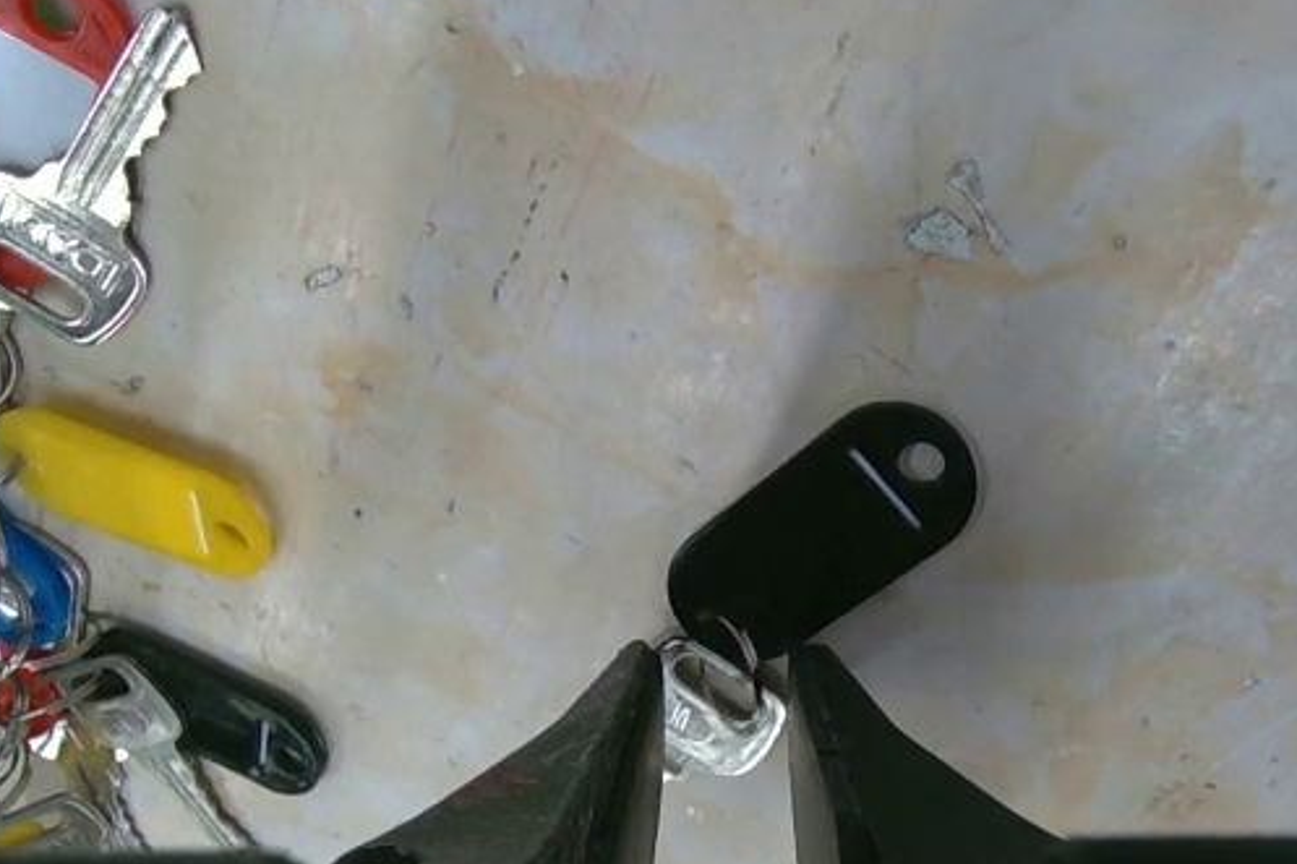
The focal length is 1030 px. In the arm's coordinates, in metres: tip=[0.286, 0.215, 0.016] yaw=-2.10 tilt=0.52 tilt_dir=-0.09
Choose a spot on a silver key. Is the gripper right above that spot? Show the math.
Silver key: at (63, 217)
Going straight down, the gripper lands at: (732, 655)
Offset right in the picture ≈ -0.100 m
Offset up in the picture ≈ 0.058 m
Picture right, in the arm's axes = (cos(yaw), sin(yaw)) = (cos(-2.10), sin(-2.10)) = (-0.505, -0.863)
Picture up, in the arm's axes = (-sin(yaw), cos(yaw)) = (0.863, -0.505)
Move = offset right · picture right + offset up · picture up = -0.100 · (-0.505, -0.863) + 0.058 · (0.863, -0.505) = (0.101, 0.057) m
Target = tip + move = (0.286, 0.215) + (0.101, 0.057) = (0.387, 0.272) m
Length of the move = √(0.101² + 0.057²) = 0.116 m
Lined up (within 0.02 m)? 0.116 ≥ 0.02, so no
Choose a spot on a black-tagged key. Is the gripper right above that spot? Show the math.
Black-tagged key: at (875, 497)
Going straight down, the gripper lands at: (732, 655)
Offset right in the picture ≈ 0.019 m
Offset up in the picture ≈ 0.027 m
Picture right, in the arm's axes = (cos(yaw), sin(yaw)) = (cos(-2.10), sin(-2.10)) = (-0.505, -0.863)
Picture up, in the arm's axes = (-sin(yaw), cos(yaw)) = (0.863, -0.505)
Move = offset right · picture right + offset up · picture up = 0.019 · (-0.505, -0.863) + 0.027 · (0.863, -0.505) = (0.014, -0.030) m
Target = tip + move = (0.286, 0.215) + (0.014, -0.030) = (0.300, 0.185) m
Length of the move = √(0.014² + (-0.030)²) = 0.033 m
Lined up (within 0.02 m)? 0.033 ≥ 0.02, so no
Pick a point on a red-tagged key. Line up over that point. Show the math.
Red-tagged key: at (30, 35)
Going straight down, the gripper lands at: (732, 655)
Offset right in the picture ≈ -0.095 m
Offset up in the picture ≈ 0.083 m
Picture right, in the arm's axes = (cos(yaw), sin(yaw)) = (cos(-2.10), sin(-2.10)) = (-0.505, -0.863)
Picture up, in the arm's axes = (-sin(yaw), cos(yaw)) = (0.863, -0.505)
Move = offset right · picture right + offset up · picture up = -0.095 · (-0.505, -0.863) + 0.083 · (0.863, -0.505) = (0.120, 0.040) m
Target = tip + move = (0.286, 0.215) + (0.120, 0.040) = (0.406, 0.255) m
Length of the move = √(0.120² + 0.040²) = 0.126 m
Lined up before moving (within 0.02 m)? 0.126 ≥ 0.02, so no
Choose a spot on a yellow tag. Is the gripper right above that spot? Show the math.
Yellow tag: at (87, 473)
Going straight down, the gripper lands at: (732, 655)
Offset right in the picture ≈ -0.107 m
Offset up in the picture ≈ 0.019 m
Picture right, in the arm's axes = (cos(yaw), sin(yaw)) = (cos(-2.10), sin(-2.10)) = (-0.505, -0.863)
Picture up, in the arm's axes = (-sin(yaw), cos(yaw)) = (0.863, -0.505)
Move = offset right · picture right + offset up · picture up = -0.107 · (-0.505, -0.863) + 0.019 · (0.863, -0.505) = (0.070, 0.083) m
Target = tip + move = (0.286, 0.215) + (0.070, 0.083) = (0.356, 0.298) m
Length of the move = √(0.070² + 0.083²) = 0.109 m
Lined up (within 0.02 m)? 0.109 ≥ 0.02, so no
